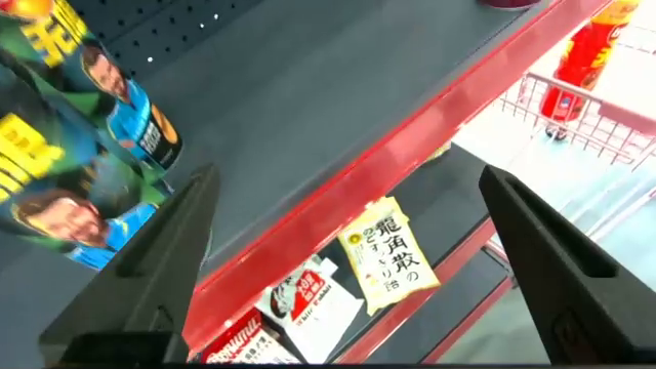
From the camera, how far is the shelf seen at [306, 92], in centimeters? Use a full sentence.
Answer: The depth of the shelf seen at [306, 92] is 30.9 cm.
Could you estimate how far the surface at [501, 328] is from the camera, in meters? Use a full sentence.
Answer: The depth of the surface at [501, 328] is 0.966 m.
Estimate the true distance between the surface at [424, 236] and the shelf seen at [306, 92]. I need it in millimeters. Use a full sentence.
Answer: The 3D distance between the surface at [424, 236] and the shelf seen at [306, 92] comes to 433 mm.
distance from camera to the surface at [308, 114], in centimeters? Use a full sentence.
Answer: Measured from the camera, the surface at [308, 114] is 29.1 cm away.
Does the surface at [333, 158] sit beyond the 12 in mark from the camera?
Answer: nope
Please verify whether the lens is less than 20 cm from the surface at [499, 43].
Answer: nope
